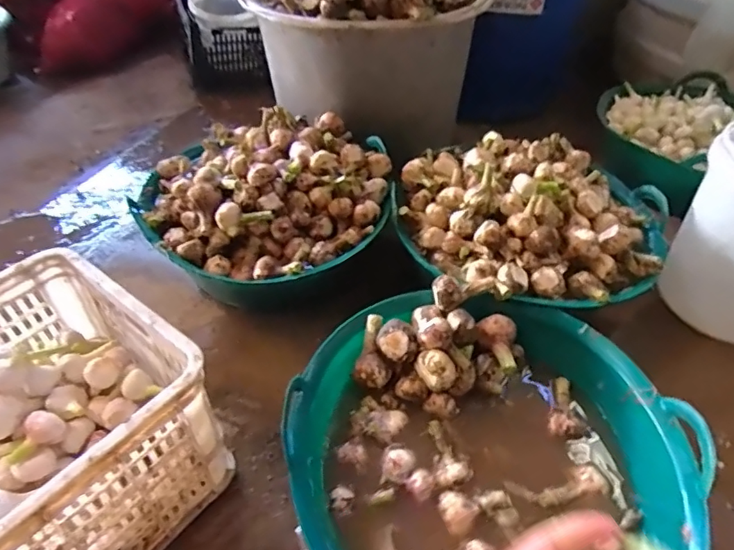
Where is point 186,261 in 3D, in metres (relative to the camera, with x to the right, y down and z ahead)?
(-0.346, -0.026, 0.980)

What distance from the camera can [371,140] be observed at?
1.220 meters

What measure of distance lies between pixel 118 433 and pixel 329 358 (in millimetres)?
329

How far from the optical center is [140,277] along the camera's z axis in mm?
1222

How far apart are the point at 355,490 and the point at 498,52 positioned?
56.32 inches

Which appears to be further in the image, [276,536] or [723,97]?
[723,97]

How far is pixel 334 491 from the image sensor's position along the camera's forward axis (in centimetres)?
70.9

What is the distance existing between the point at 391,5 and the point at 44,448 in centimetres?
107.7

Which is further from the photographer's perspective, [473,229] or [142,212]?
[142,212]

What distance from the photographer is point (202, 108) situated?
1.989 metres

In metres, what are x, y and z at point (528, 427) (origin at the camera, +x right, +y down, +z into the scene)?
(0.250, 0.237, 0.793)

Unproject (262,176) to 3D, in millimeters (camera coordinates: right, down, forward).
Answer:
(-209, -196, 1016)

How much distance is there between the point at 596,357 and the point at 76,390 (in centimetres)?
80.9

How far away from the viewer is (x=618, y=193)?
1.102m

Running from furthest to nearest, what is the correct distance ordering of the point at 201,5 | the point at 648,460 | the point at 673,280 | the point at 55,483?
the point at 201,5 > the point at 673,280 > the point at 648,460 > the point at 55,483

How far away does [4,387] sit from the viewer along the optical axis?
728mm

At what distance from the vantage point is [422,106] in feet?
4.401

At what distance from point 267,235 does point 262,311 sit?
0.178 metres

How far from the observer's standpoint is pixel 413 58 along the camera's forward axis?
1207 millimetres

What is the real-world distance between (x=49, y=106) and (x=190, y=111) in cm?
51.0

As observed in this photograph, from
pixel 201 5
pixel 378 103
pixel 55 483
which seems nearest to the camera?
pixel 55 483

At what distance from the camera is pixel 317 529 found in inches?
27.21
